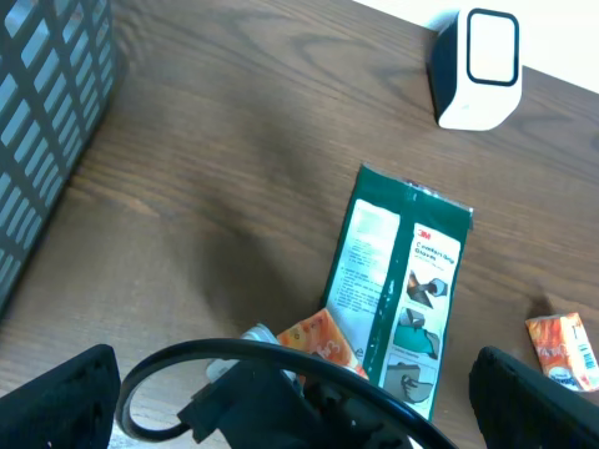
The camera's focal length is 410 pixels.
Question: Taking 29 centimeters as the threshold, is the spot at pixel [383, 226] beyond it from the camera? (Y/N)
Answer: Y

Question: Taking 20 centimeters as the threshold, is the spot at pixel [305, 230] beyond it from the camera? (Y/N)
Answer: Y

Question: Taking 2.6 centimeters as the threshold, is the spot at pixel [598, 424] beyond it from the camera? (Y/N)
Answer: Y

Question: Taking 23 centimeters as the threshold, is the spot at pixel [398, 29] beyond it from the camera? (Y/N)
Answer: Y

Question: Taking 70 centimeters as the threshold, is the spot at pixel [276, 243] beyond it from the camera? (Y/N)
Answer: N

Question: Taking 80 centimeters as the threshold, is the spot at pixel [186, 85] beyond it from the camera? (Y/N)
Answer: N

